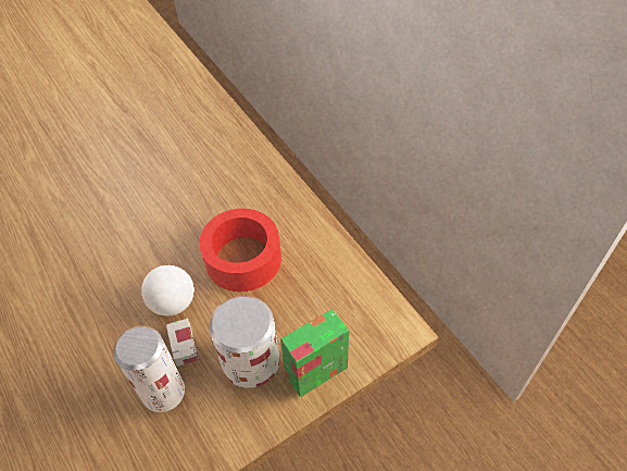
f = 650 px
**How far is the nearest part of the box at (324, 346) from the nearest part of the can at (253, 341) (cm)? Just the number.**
1.2

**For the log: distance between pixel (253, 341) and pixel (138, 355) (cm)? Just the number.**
12.4

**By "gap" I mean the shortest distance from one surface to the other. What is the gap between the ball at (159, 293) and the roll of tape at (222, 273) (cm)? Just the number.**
2.8

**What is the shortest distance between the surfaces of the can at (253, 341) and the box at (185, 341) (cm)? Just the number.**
3.0

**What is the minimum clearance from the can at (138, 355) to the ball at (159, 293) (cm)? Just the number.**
7.0

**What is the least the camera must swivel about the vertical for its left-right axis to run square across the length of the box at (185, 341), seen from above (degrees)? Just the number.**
16

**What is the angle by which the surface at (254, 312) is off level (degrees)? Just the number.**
0

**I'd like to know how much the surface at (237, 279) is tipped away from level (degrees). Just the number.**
90

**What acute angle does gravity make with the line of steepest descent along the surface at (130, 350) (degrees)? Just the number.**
90

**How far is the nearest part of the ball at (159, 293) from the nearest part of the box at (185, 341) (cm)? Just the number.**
1.0

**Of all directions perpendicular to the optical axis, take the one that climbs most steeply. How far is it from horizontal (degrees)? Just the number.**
36

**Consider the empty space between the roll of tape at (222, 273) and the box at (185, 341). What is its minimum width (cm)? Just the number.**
6.9

